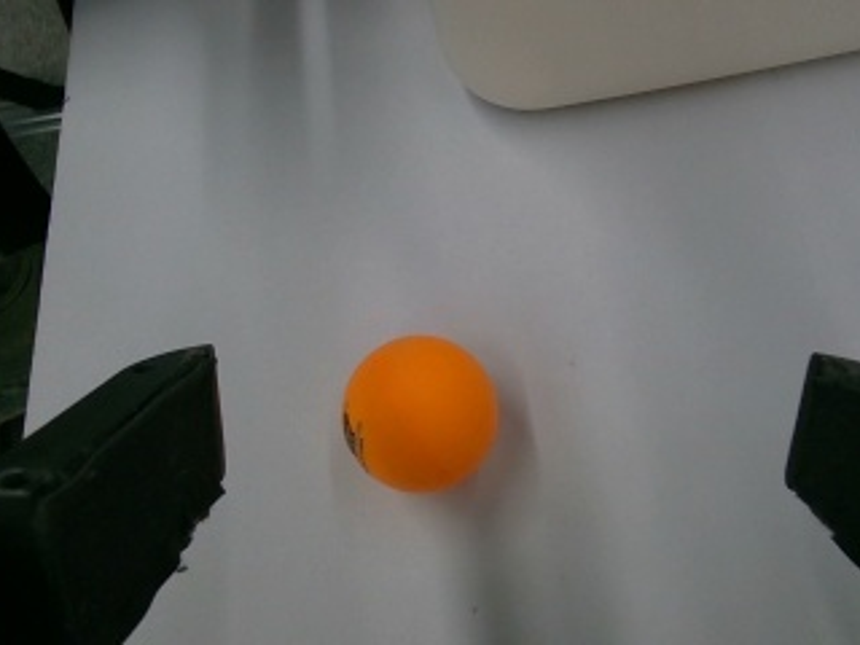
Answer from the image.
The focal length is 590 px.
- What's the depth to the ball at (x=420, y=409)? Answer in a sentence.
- The ball at (x=420, y=409) has a depth from the camera of 0.138 m.
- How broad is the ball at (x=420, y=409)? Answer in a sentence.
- The ball at (x=420, y=409) is roughly 0.037 m across.
